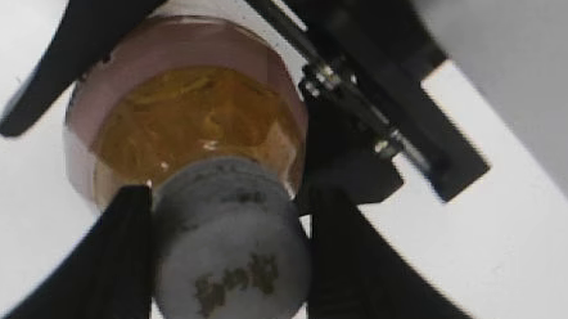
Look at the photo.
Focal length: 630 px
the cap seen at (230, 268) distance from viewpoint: 4 inches
